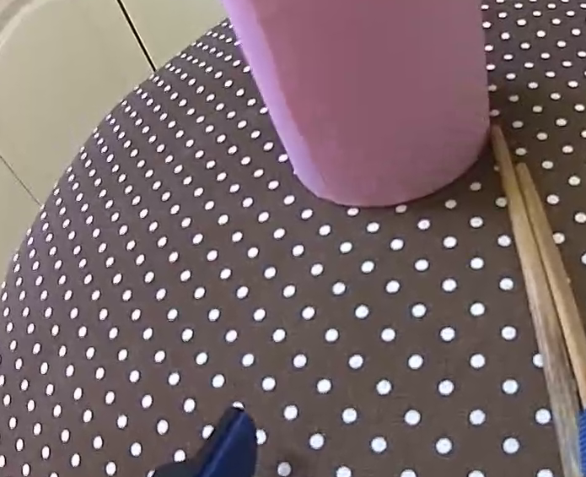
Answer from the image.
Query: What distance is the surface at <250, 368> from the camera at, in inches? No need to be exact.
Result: 6 inches
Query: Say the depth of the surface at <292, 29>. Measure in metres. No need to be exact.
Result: 0.13 metres
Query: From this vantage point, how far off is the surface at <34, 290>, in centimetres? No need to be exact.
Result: 21 centimetres
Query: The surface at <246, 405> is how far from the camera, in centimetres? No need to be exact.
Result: 14 centimetres
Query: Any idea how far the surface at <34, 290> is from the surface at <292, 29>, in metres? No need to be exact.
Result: 0.16 metres
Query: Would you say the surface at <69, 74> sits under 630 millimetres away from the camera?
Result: no
